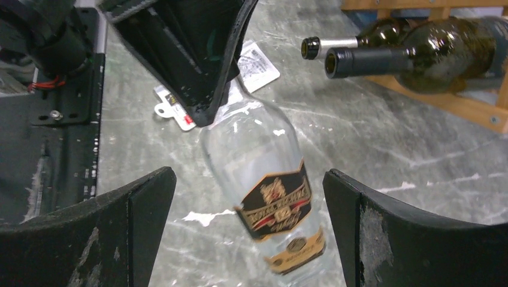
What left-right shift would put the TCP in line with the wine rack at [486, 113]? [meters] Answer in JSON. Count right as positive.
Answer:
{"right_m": 0.223}
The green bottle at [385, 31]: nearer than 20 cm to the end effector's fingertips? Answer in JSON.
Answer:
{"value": false}
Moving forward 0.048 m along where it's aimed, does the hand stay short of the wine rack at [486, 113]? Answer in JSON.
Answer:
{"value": true}
